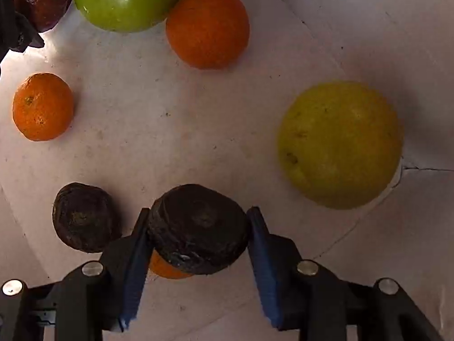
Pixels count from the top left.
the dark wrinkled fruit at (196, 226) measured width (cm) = 3.7
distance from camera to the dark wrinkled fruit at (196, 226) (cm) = 9.8
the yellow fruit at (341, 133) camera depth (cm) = 9.1
